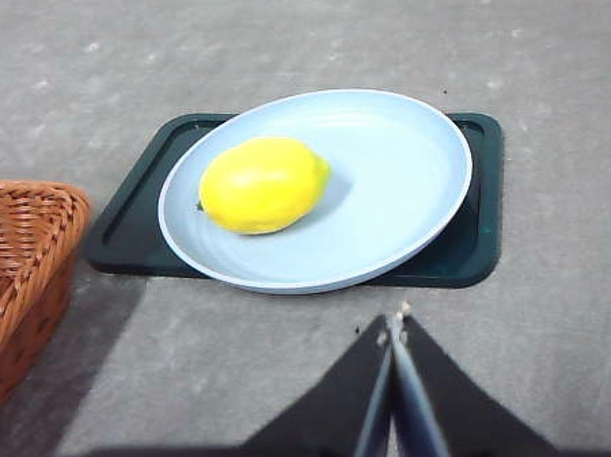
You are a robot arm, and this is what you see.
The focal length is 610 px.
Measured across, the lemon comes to 0.074 m.
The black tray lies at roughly 0.406 m from the camera.
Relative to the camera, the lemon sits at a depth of 0.355 m.
